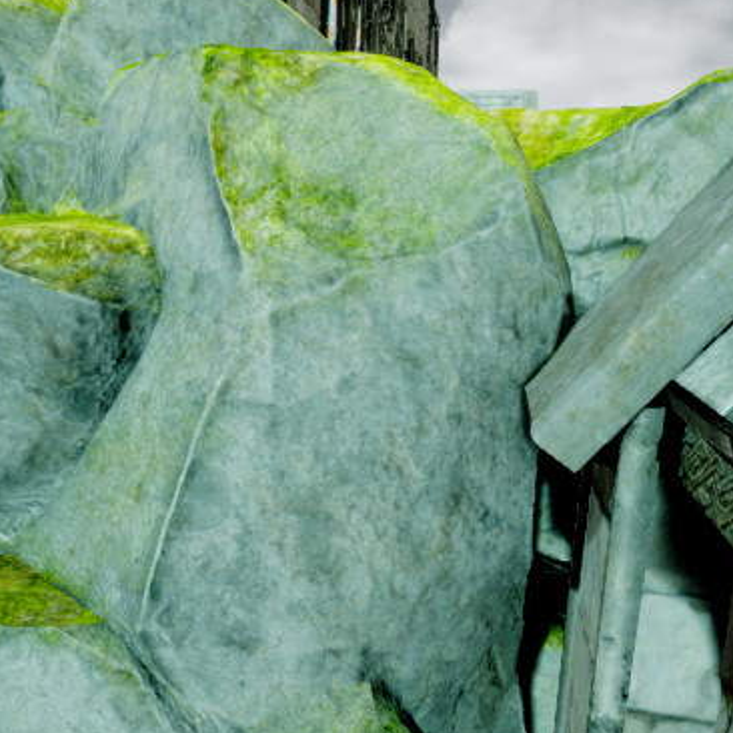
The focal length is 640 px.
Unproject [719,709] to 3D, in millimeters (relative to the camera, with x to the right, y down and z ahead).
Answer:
(1085, 1050, 2015)

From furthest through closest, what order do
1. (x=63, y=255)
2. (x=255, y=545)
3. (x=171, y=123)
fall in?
(x=171, y=123), (x=63, y=255), (x=255, y=545)

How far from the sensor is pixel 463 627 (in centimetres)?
261

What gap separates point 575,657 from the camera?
2663mm

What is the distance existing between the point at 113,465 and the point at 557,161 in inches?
83.8

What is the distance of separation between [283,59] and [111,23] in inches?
72.8

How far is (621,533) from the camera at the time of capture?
6.42 feet

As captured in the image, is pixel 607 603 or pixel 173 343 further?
pixel 173 343

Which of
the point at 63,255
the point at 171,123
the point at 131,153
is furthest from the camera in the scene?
the point at 131,153

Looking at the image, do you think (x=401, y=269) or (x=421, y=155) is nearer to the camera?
(x=401, y=269)

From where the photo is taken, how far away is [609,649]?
203cm

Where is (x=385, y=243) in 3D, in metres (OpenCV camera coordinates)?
(0.07, -0.44, 2.23)

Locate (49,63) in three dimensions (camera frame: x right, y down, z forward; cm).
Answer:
(-190, -182, 376)

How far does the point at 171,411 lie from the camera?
7.39ft

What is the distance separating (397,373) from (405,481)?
1.30ft

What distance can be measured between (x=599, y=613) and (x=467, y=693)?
102 cm

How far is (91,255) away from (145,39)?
2156 mm

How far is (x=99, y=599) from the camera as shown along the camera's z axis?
2.25 metres

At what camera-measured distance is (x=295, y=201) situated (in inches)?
90.5

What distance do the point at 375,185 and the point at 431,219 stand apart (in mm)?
269

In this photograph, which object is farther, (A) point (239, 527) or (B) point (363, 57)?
(B) point (363, 57)

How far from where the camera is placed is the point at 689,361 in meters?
1.79

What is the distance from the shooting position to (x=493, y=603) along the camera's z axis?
267 cm
